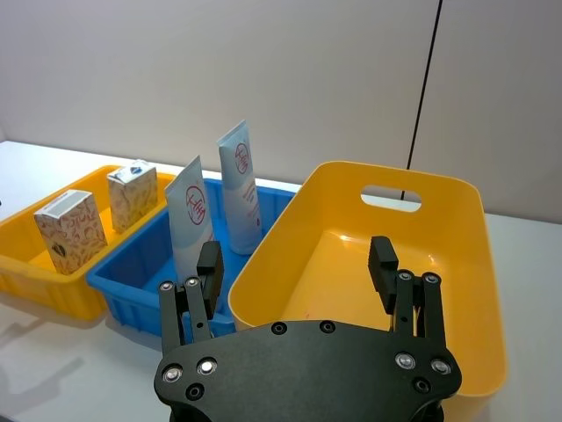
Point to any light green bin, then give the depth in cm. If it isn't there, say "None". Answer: None
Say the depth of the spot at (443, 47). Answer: ~46.5 cm
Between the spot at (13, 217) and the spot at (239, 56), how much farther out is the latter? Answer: ~12.6 cm
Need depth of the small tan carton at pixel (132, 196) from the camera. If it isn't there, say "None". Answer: ~46.4 cm
